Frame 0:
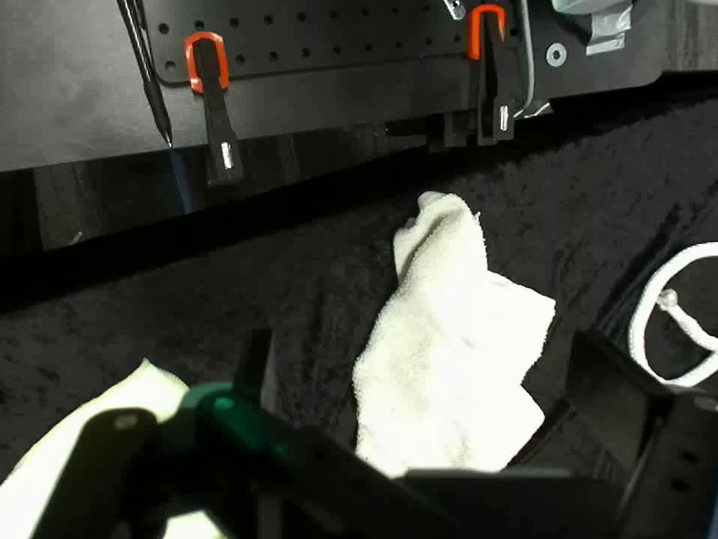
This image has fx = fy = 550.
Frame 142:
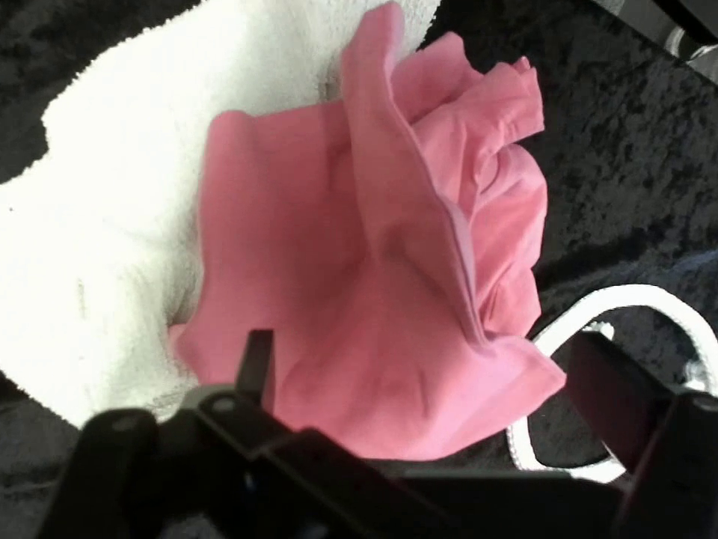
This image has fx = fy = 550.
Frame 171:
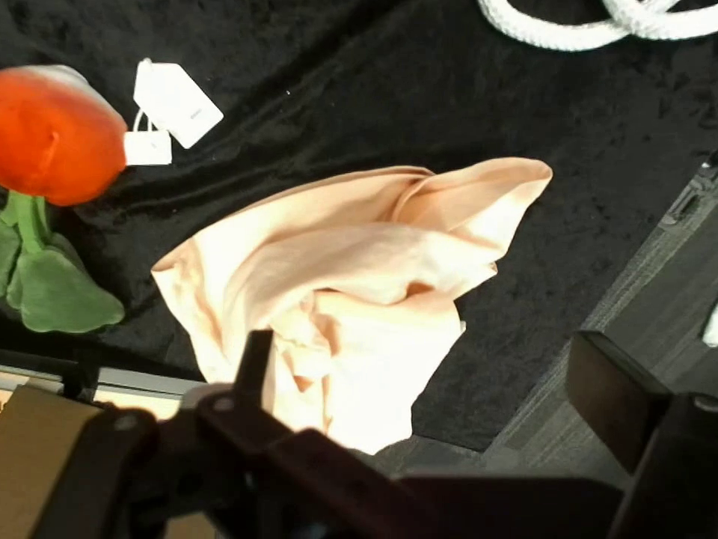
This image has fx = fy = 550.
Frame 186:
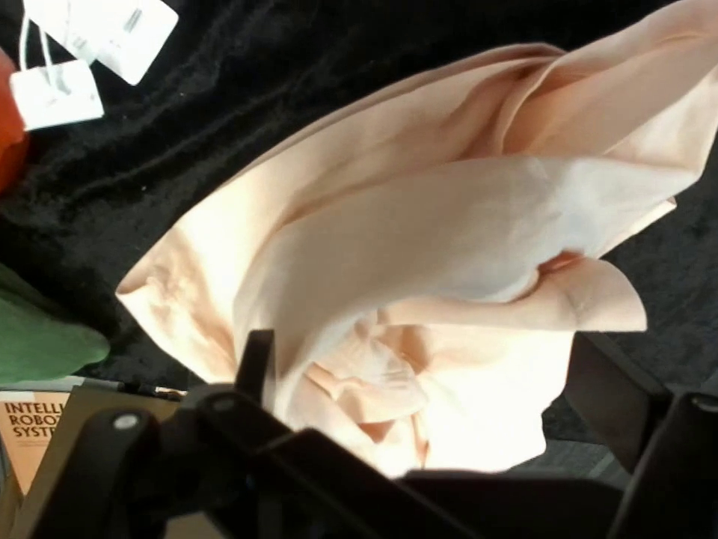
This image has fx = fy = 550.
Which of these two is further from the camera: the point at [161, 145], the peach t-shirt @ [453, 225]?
The point at [161, 145].
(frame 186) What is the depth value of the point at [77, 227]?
25 cm.
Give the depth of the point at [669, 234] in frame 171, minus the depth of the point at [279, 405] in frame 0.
98 cm.
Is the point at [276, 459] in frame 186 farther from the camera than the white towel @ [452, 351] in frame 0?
No.
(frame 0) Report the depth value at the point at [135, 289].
43 cm.
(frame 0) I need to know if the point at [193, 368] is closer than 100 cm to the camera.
Yes.
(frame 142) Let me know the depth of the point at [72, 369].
24 cm.
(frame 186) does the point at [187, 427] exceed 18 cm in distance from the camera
No.
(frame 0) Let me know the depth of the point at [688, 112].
54 cm.
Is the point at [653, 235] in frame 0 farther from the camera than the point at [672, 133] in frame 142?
Yes.
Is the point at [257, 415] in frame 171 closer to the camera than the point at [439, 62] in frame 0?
Yes.
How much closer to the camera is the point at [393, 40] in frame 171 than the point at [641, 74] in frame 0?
19 cm.
